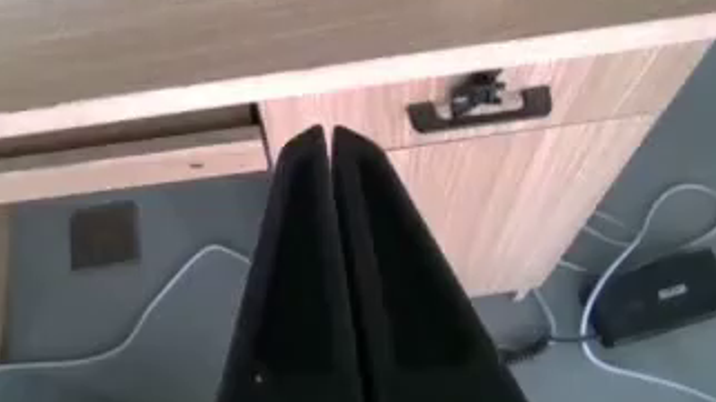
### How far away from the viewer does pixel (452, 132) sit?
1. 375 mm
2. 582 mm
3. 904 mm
2

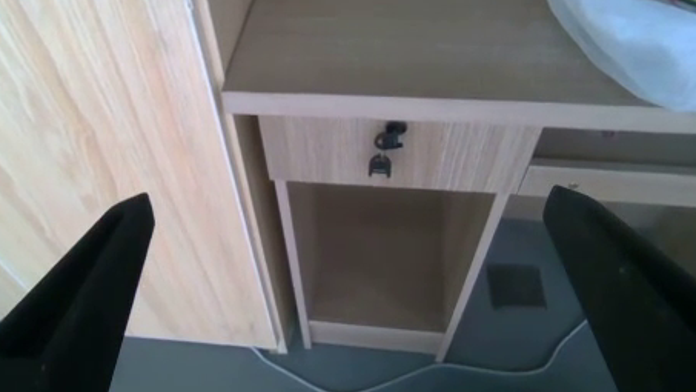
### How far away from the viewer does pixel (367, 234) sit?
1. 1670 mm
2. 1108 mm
2

